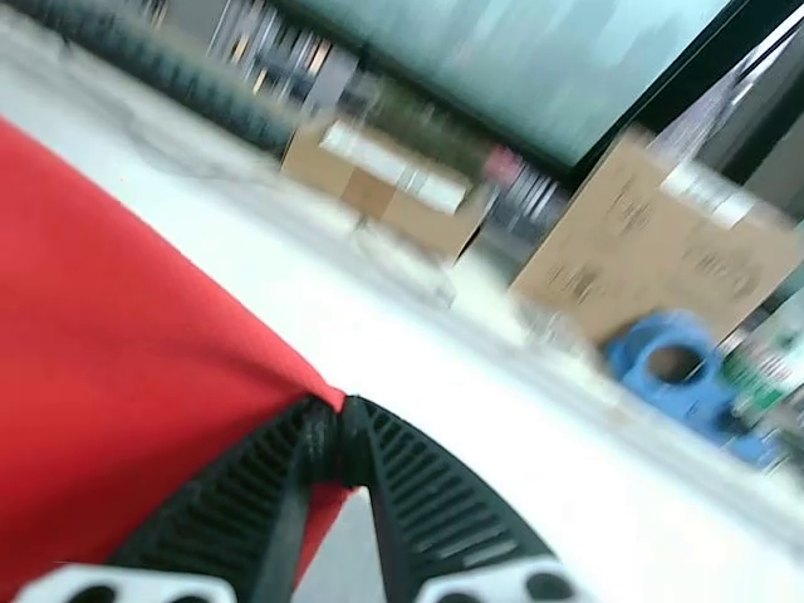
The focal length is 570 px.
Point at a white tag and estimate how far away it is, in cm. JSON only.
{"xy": [721, 200], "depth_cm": 52.0}
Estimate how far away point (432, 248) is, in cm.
56.1
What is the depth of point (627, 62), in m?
0.808
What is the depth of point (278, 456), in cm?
10.5
